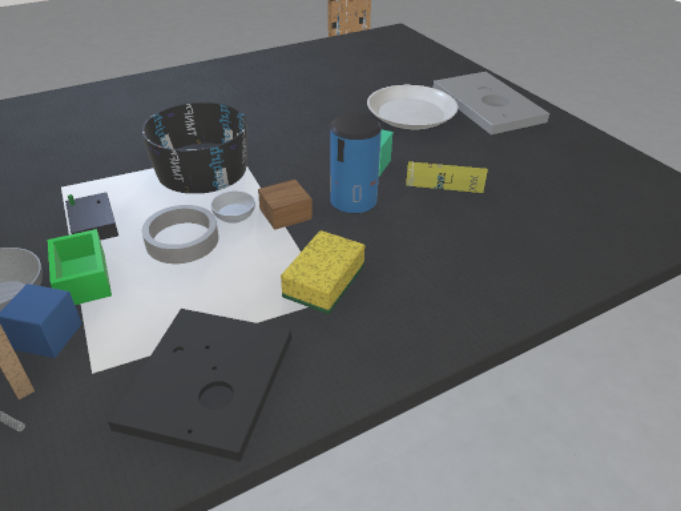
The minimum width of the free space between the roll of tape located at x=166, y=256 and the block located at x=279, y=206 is 6.9 cm.
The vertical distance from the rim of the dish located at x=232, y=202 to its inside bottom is 1.7 cm.
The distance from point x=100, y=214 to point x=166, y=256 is 12.4 cm.
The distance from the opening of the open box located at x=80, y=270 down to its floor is 3.2 cm.
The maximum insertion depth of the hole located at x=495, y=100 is 1.6 cm.
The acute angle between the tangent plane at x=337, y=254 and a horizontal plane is 0 degrees.
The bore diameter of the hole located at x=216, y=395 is 3.3 cm.
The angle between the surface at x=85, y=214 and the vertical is 90 degrees.
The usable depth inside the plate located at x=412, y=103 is 1.7 cm.
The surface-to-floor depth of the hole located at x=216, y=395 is 0.7 cm.
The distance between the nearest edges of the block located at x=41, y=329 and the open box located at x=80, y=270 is 1.5 cm.
